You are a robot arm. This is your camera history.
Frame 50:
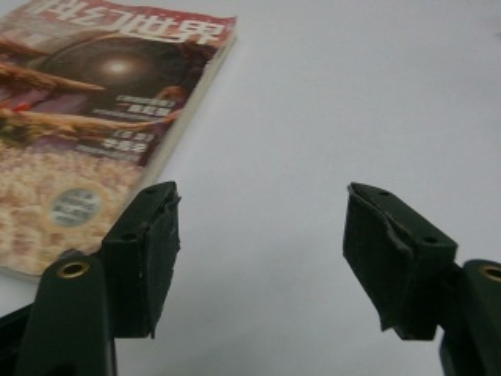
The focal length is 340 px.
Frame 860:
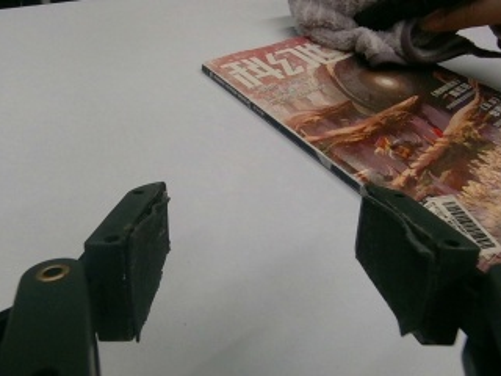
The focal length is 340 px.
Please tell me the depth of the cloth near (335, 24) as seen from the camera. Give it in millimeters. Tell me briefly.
Roughly 318 mm.

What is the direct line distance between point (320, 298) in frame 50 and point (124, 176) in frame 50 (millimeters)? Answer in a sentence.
It's about 112 mm.

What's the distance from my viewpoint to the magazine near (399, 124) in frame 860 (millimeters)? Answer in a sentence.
The depth is 245 mm.

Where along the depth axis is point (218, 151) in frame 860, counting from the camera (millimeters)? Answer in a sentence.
The depth is 212 mm.

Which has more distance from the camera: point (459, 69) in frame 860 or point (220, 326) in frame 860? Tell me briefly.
Looks like point (459, 69) in frame 860.

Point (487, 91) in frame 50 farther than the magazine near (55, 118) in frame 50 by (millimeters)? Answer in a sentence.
The gap is 104 mm.

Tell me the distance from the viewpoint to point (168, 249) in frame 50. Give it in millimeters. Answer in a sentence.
Its depth is about 89 mm.

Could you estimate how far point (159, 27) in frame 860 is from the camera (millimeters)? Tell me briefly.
Approximately 332 mm.

